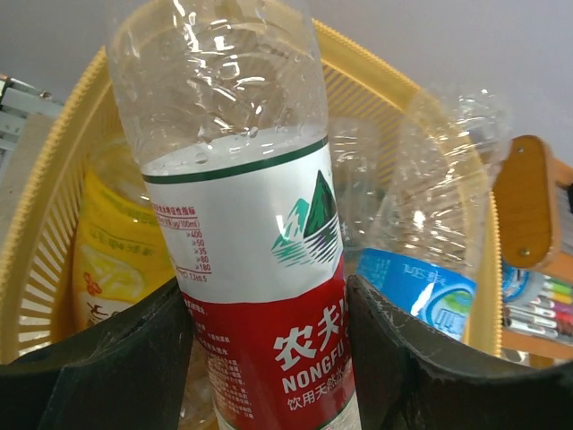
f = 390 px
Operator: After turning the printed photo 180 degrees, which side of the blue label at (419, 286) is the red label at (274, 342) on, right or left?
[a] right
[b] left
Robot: a
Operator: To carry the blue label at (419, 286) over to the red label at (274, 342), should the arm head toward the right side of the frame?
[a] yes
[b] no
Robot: b
